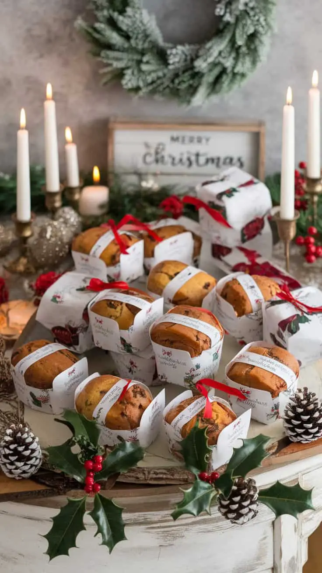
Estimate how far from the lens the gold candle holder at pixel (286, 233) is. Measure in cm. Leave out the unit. 162.7
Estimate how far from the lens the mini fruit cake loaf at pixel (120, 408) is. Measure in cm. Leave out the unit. 131.4
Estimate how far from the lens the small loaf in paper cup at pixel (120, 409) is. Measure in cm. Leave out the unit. 131.3
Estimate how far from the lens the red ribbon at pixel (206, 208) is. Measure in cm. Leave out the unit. 166.5
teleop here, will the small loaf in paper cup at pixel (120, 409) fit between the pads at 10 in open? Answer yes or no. yes
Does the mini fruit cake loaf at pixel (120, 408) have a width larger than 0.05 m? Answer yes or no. yes
